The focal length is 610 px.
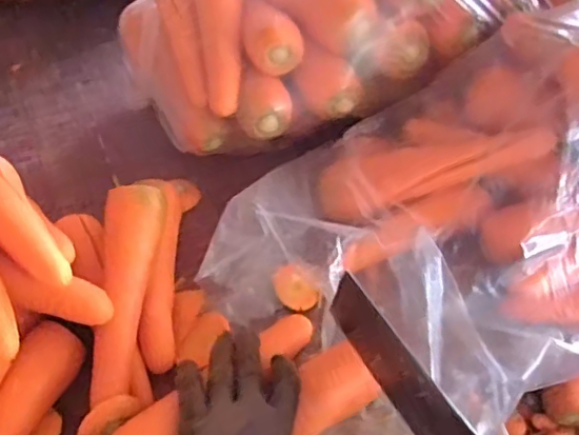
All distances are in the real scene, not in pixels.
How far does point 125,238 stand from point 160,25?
271 mm

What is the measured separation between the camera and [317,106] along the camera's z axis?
25.50 inches

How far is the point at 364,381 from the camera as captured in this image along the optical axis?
498mm

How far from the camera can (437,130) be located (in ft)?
2.073

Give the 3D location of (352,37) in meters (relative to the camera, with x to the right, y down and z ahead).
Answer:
(0.062, -0.178, 0.623)

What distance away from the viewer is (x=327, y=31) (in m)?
0.630

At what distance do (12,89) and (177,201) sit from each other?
0.374m

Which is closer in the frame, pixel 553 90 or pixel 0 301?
pixel 0 301

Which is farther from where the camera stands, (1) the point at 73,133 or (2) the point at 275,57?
(1) the point at 73,133

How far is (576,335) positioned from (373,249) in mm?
205

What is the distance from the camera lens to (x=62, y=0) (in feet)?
3.215

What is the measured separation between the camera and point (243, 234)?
21.70 inches

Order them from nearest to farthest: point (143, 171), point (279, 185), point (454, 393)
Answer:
point (454, 393)
point (279, 185)
point (143, 171)

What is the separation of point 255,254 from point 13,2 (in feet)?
2.196

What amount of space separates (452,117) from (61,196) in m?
0.435

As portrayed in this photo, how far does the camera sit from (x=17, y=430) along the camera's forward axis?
1.603 ft

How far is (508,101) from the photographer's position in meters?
0.596

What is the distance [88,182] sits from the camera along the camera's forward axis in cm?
71.0

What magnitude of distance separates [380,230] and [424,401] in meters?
0.199

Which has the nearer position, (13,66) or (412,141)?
(412,141)

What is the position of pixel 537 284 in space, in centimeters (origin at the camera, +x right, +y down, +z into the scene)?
(22.2, 6.1, 55.1)

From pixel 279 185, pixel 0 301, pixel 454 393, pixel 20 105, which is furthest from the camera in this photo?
pixel 20 105

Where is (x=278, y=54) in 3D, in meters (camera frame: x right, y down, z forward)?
(-0.011, -0.159, 0.613)
